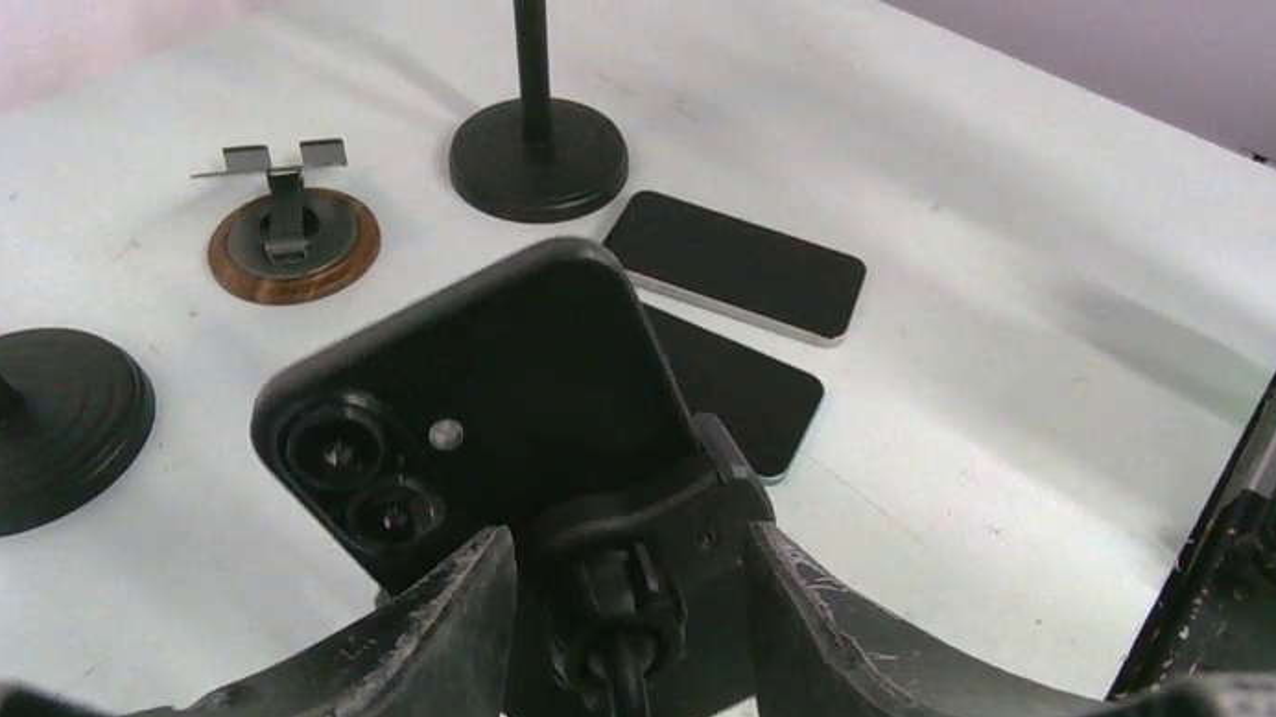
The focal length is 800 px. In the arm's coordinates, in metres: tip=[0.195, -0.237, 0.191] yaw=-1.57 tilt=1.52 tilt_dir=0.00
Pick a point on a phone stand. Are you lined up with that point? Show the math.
Phone stand: pixel (11, 432)
Where the gripper would land if lowered straight down: (621, 538)
Offset right in the image: about -0.272 m
Offset up in the image: about 0.142 m
Image right, in the arm's axes = (cos(yaw), sin(yaw)) = (cos(-1.57), sin(-1.57)) = (0.001, -1.000)
Image up, in the arm's axes = (-sin(yaw), cos(yaw)) = (1.000, 0.001)
Move = offset right * image right + offset up * image up = -0.272 * (0.001, -1.000) + 0.142 * (1.000, 0.001) = (0.142, 0.272) m
Target = tip + move = (0.195, -0.237) + (0.142, 0.272) = (0.337, 0.035) m
Length of the move = sqrt(0.142^2 + 0.272^2) = 0.307 m
Lined up (within 0.02 m)? 0.307 >= 0.02, so no
